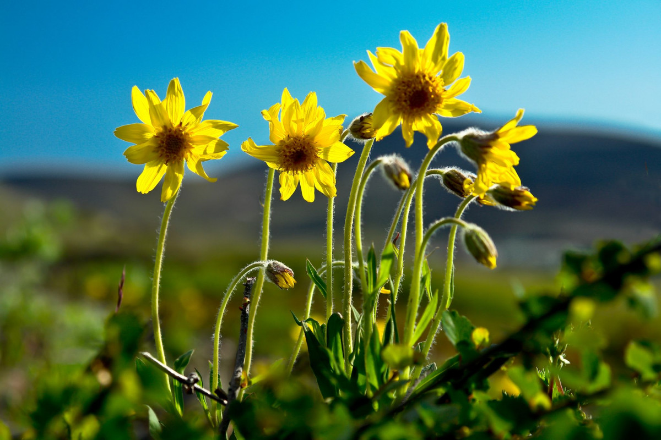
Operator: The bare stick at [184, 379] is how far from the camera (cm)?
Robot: 20.6 cm.
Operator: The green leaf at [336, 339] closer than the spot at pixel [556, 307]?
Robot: no
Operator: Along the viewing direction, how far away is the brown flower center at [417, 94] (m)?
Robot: The brown flower center at [417, 94] sits about 0.244 m away.
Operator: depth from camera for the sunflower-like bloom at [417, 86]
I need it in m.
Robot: About 0.245 m.
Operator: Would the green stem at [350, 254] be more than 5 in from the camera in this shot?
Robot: yes
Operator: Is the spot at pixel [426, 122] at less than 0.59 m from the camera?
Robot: yes
